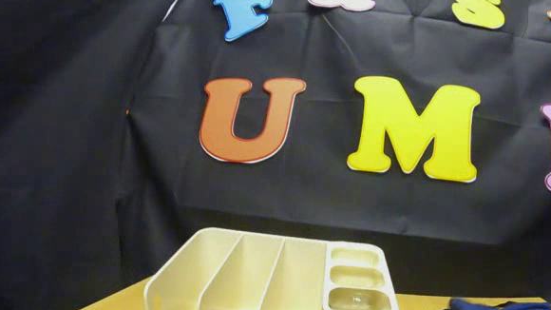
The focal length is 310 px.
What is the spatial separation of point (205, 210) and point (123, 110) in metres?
0.514

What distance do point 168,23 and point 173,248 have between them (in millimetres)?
946

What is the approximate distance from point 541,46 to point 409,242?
2.826 feet

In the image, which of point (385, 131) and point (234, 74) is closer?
point (385, 131)

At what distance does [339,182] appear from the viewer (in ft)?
2.556

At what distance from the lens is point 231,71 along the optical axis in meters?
0.962

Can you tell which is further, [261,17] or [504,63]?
[261,17]

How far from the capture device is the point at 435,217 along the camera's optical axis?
69.0cm

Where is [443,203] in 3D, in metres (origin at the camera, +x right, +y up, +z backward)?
(0.433, -0.127, -0.692)

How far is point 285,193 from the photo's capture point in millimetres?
800

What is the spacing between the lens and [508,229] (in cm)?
60.8

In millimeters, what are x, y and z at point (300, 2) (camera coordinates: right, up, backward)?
(59, 638, -978)

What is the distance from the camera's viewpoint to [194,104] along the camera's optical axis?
3.071 feet

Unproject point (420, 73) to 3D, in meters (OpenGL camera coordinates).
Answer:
(0.408, 0.295, -0.806)

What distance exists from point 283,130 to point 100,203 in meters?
0.646

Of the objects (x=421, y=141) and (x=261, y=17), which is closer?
(x=421, y=141)

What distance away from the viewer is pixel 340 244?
20.21 inches

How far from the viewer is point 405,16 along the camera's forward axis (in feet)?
2.870

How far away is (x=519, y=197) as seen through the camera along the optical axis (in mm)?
611

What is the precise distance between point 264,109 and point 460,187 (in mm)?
595

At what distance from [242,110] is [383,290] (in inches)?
27.06
